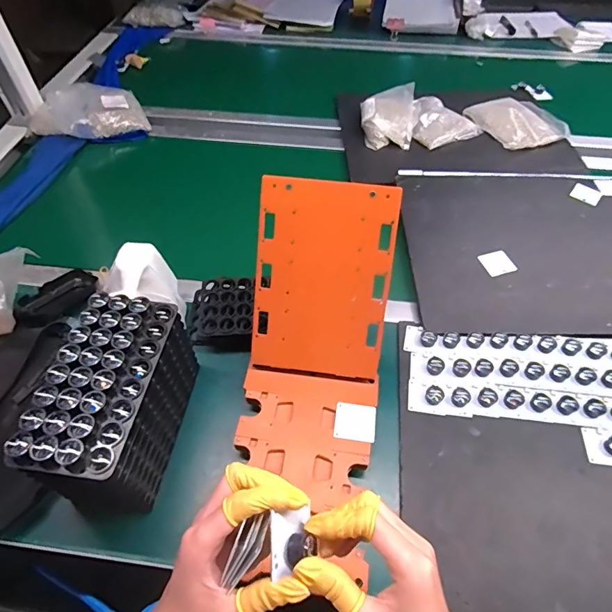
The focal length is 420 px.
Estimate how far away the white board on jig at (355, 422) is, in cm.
51.1
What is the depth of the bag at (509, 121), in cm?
94.4
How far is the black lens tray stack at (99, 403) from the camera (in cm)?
47.2
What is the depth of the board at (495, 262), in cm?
68.9
